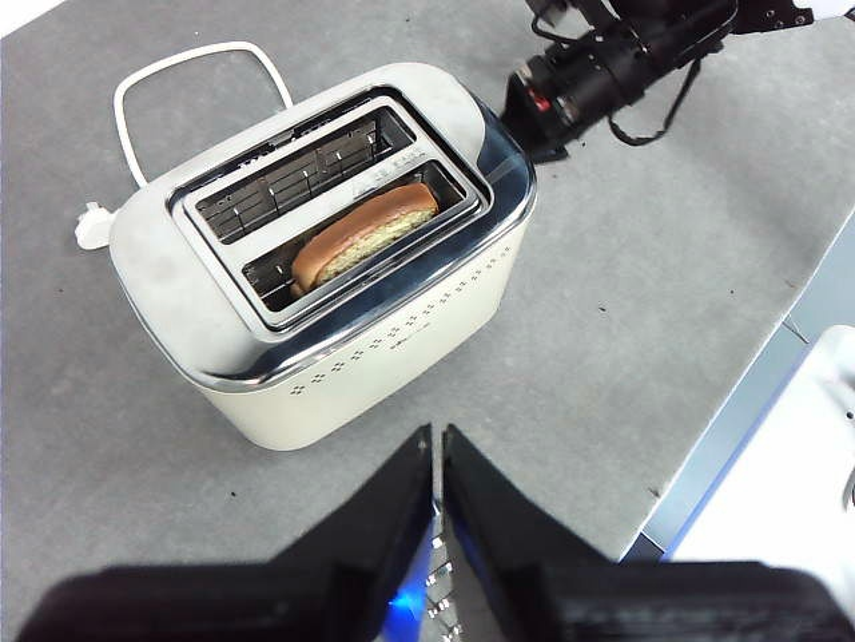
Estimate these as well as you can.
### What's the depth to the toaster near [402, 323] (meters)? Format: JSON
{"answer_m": 0.365}

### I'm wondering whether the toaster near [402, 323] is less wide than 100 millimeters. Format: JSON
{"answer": false}

